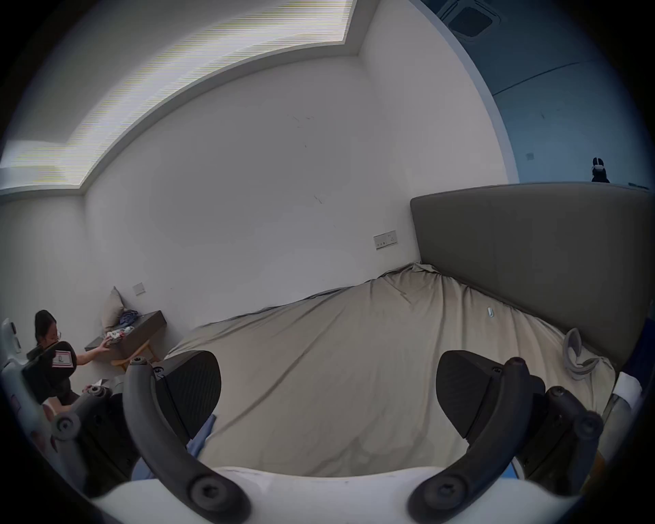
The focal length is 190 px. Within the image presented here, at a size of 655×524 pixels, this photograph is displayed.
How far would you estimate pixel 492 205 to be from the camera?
0.576m

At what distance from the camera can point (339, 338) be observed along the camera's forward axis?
826 mm

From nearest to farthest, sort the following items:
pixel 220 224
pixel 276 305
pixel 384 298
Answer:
pixel 384 298 → pixel 220 224 → pixel 276 305

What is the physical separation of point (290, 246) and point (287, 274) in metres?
0.196

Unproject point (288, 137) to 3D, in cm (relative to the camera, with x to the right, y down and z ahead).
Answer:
(-27.0, -85.5, 114.0)

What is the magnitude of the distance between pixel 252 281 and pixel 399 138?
58.63 inches

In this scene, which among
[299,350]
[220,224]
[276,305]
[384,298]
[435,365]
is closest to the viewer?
[435,365]

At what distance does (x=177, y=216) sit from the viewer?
1.150 meters

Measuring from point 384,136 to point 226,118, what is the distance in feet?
3.885

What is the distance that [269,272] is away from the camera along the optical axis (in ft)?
4.338

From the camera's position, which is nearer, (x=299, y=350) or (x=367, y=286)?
(x=299, y=350)

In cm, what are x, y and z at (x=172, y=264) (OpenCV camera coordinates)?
(-122.0, 1.5, 121.9)

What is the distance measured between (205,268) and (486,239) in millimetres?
1716

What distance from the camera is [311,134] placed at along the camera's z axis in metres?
1.152

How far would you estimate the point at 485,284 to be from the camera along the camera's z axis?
0.733 meters

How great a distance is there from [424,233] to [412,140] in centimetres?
64.1

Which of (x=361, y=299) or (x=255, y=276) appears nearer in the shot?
(x=361, y=299)

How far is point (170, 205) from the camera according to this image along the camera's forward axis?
1.122 meters

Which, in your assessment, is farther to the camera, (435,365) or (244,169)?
(244,169)

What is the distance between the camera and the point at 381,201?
130.0 centimetres

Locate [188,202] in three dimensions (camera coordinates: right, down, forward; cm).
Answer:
(-102.0, -44.3, 114.2)

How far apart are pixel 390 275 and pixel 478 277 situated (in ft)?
2.154

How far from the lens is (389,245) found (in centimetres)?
137.4
